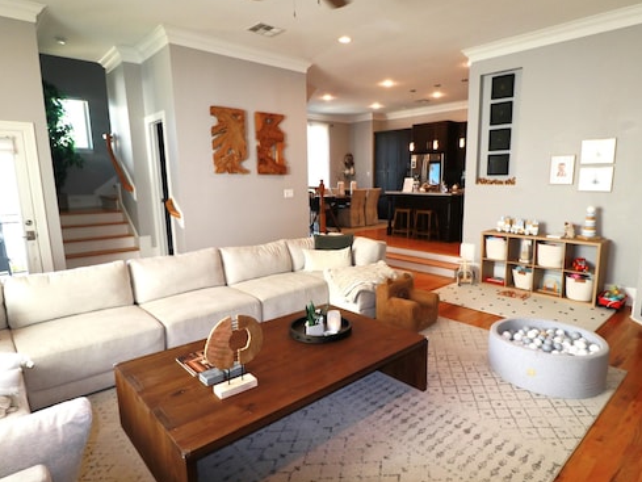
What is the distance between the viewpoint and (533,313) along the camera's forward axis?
12.7 ft

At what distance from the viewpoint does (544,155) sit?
449cm

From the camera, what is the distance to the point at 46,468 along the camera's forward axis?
48.9 inches

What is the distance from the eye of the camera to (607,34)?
3904mm

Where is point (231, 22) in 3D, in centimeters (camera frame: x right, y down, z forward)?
(-91, -227, 424)

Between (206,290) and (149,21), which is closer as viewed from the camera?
(206,290)

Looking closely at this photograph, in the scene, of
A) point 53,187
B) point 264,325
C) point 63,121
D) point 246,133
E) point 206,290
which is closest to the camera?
point 264,325

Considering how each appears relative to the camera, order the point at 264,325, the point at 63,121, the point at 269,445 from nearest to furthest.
1. the point at 269,445
2. the point at 264,325
3. the point at 63,121

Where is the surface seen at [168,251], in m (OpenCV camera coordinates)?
(-2.13, 0.16, 5.75)

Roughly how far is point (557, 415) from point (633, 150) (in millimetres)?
3145

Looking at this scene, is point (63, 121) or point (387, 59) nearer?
point (387, 59)

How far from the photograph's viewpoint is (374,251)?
13.8 feet

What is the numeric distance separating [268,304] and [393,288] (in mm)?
1119

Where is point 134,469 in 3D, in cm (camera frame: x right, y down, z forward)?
(-92, 114, 201)

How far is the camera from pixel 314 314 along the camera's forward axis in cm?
253

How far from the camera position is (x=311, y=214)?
356 inches

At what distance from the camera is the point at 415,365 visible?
253 cm

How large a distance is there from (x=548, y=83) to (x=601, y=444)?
3982 millimetres

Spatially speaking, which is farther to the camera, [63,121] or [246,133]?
[63,121]

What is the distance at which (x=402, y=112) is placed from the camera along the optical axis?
9858mm

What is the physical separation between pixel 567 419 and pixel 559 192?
10.1 ft

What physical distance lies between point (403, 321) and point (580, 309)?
2.16m

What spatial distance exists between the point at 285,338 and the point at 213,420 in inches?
34.4
